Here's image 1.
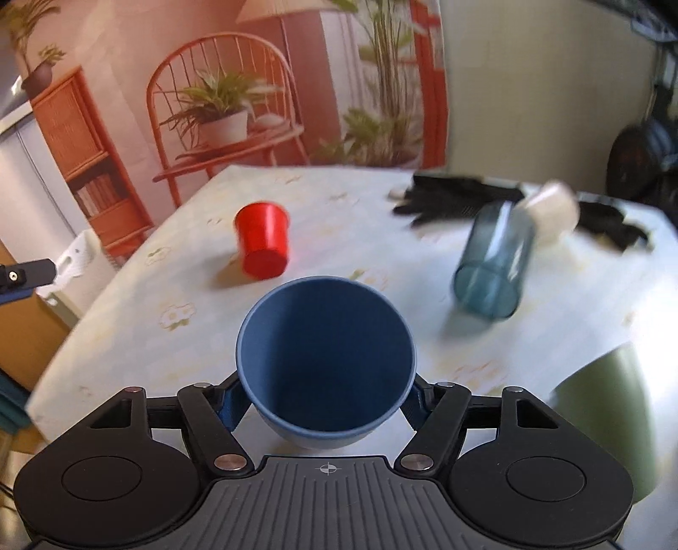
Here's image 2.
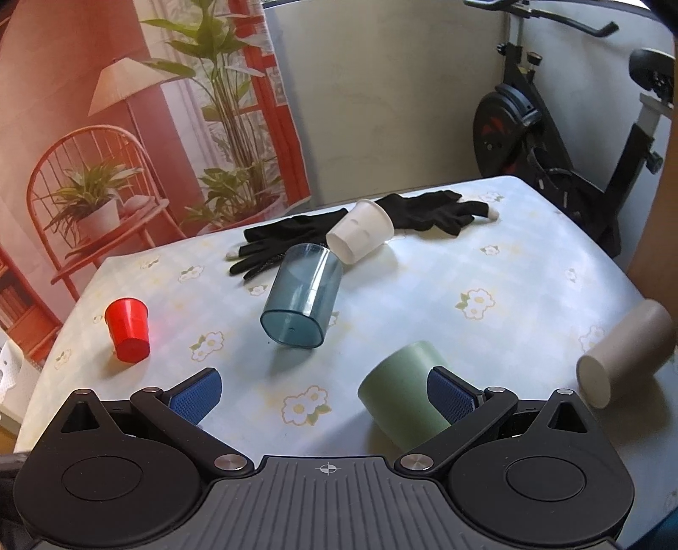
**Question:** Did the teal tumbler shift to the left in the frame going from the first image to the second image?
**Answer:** yes

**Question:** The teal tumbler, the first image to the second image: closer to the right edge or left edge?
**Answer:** left edge

